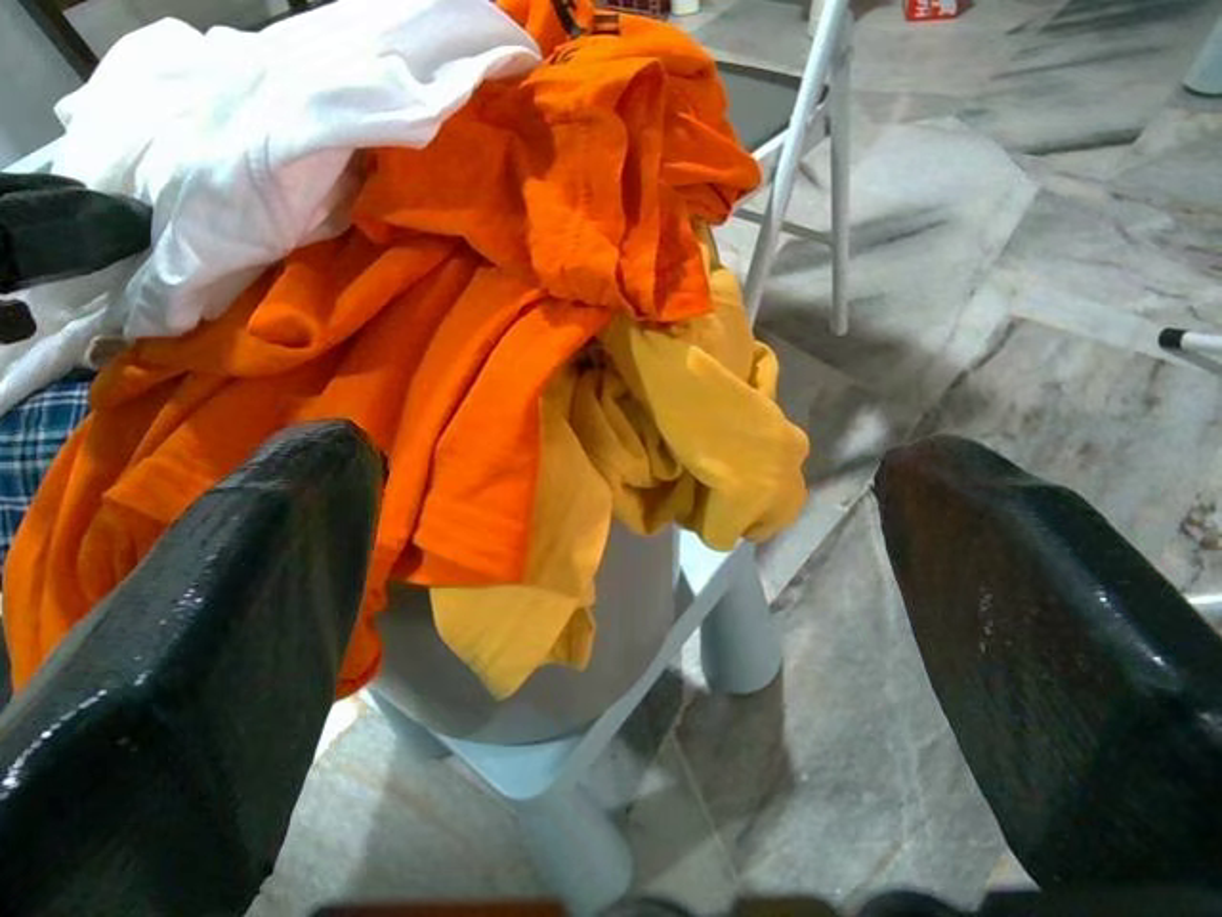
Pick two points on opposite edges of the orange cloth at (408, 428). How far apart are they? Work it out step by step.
Physical span ≈ 13.9 cm
Opposite edges: (281, 270), (524, 571)
Span in the image = sqrt((524 - 281)^2 + (571 - 270)^2) = 387 px
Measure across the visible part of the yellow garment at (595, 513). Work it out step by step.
Physical span ≈ 17.8 cm
Opposite edges: (447, 643), (774, 358)
Span in the image = sqrt((774 - 447)^2 + (643 - 358)^2) = 434 px
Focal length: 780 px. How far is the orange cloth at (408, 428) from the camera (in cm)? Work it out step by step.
Depth = focal length * physical span / span in the image = 780 * 13.9 / 387 = 28.0 cm
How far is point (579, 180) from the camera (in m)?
0.268
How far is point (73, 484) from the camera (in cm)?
29.2
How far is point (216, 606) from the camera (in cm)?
6.2
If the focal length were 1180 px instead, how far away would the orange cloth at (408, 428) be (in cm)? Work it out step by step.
Depth = focal length * physical span / span in the image = 1180 * 13.9 / 387 = 42.4 cm
